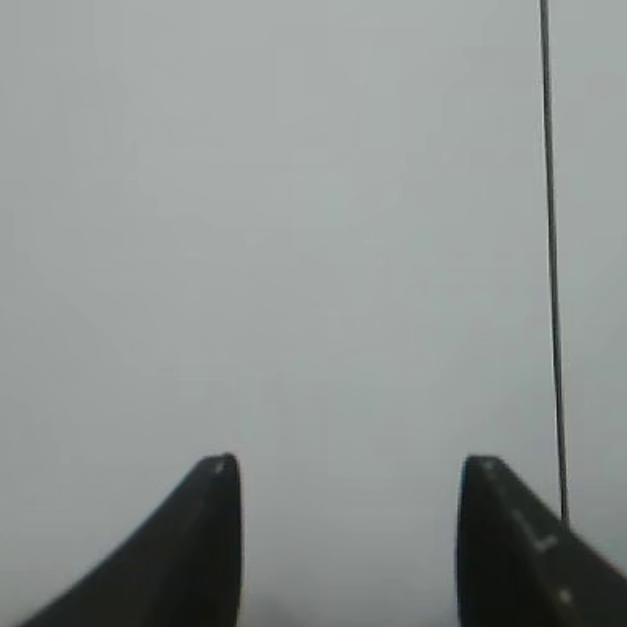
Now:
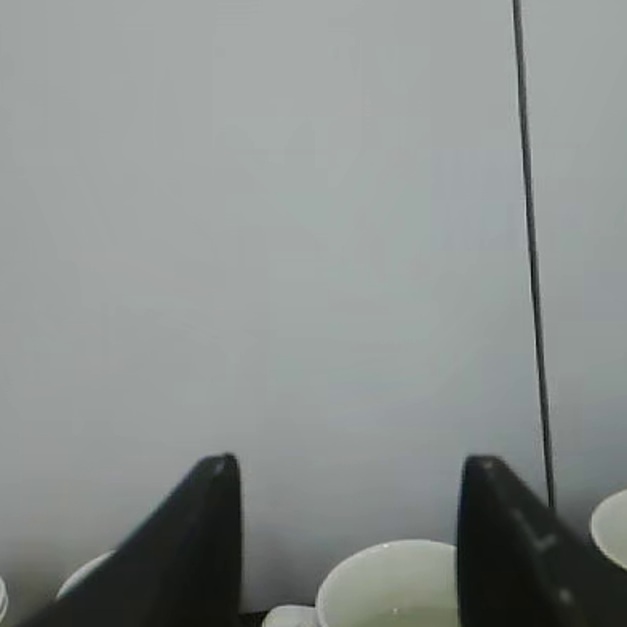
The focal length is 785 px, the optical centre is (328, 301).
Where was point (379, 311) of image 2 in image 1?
[405, 402]
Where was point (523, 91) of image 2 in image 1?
[549, 206]
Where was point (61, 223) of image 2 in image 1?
[113, 305]
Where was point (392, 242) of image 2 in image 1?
[421, 337]
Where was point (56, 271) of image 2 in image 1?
[104, 349]
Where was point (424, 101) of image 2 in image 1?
[456, 210]
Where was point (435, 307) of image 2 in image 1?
[459, 401]
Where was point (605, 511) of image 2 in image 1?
hidden
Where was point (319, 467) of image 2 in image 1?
[339, 551]
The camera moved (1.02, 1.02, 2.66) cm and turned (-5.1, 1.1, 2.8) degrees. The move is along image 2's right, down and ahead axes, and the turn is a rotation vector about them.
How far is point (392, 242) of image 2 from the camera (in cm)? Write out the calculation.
Same point in image 1: (421, 337)
Lens distortion: small
With the camera's turn undone = (421, 337) rotated by (5.1, -1.1, -2.8) degrees = (406, 263)
Disparity in y = 263 - 242 = 21 px
Pixels from centre = 263 - 301 = -38 px
Depth = (focal length * move down - pixels from centre * move ahead) / disparity = (785 * 1.02 - (-38) * 2.66) / 21 = (800.7 - (-101.08)) / 21 = 901.78 / 21 = 42.9 cm
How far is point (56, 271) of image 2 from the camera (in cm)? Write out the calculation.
Same point in image 1: (104, 349)
Lens distortion: small
With the camera's turn undone = (104, 349) rotated by (5.1, -1.1, -2.8) degrees = (89, 290)
Disparity in x = 89 - 56 = 33 px
Pixels from centre = 89 - 328 = -239 px
Depth = (focal length * move right - pixels from centre * move ahead) / disparity = (785 * 1.02 - (-239) * 2.66) / 33 = (800.7 - (-635.74)) / 33 = 1436.44 / 33 = 43.5 cm
